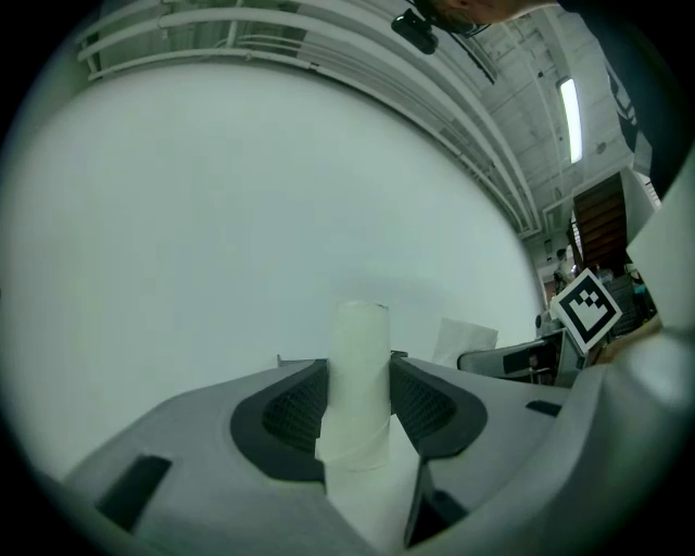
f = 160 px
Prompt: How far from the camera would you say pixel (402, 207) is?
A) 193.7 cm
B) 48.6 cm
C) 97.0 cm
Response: B)

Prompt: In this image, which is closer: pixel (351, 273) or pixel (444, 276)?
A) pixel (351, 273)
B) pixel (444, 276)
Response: A)

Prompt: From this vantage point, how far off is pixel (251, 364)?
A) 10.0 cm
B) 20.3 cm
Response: B)

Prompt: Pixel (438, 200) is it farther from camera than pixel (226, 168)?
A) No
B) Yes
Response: B)

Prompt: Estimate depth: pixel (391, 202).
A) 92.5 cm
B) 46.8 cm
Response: B)

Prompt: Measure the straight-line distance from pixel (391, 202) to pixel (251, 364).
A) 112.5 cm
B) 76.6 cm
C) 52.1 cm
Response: C)

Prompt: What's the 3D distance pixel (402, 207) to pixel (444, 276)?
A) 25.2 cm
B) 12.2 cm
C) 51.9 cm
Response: A)

